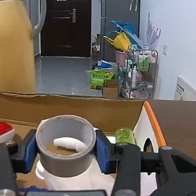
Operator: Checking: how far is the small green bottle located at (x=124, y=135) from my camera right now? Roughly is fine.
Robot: 321 mm
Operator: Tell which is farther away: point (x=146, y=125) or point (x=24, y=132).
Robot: point (x=24, y=132)
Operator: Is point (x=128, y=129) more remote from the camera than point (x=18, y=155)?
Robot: yes
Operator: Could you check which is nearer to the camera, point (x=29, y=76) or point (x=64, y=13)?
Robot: point (x=29, y=76)
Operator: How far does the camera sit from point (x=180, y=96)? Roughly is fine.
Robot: 1338 mm
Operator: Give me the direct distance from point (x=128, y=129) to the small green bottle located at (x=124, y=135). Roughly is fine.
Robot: 24 mm
